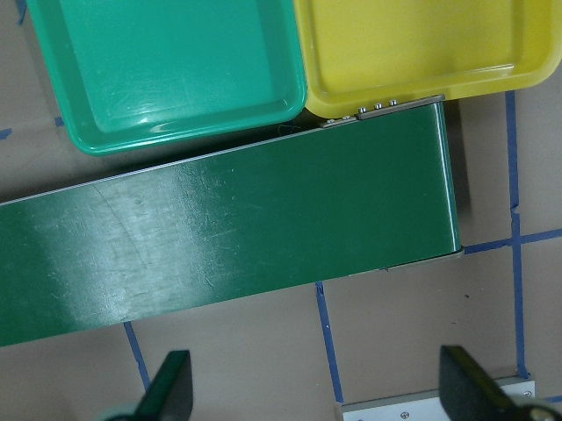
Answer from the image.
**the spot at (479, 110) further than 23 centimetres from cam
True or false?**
True.

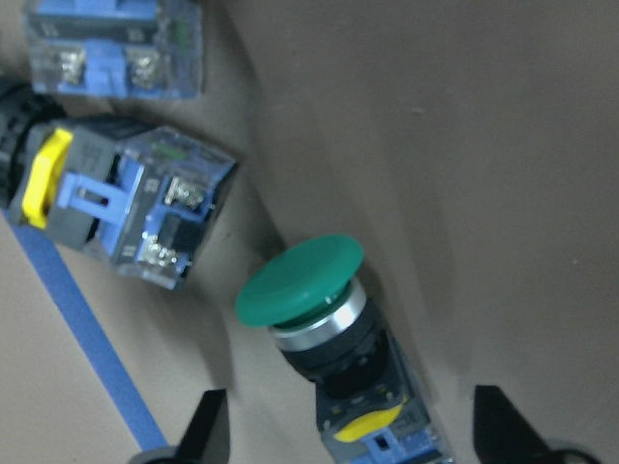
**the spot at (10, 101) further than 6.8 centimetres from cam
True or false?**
True.

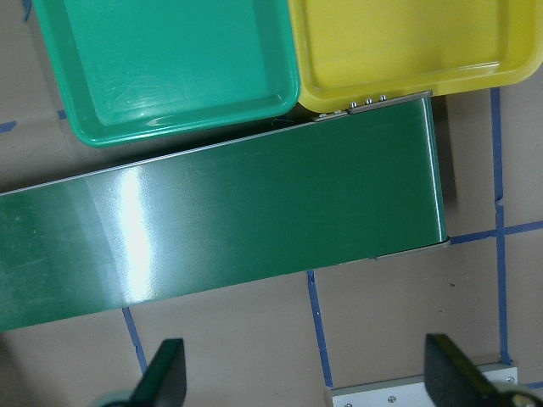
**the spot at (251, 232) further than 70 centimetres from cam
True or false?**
False.

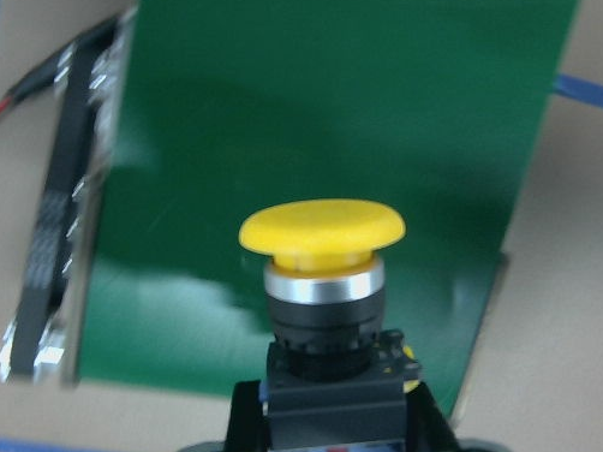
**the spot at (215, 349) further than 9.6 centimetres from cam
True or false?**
True.

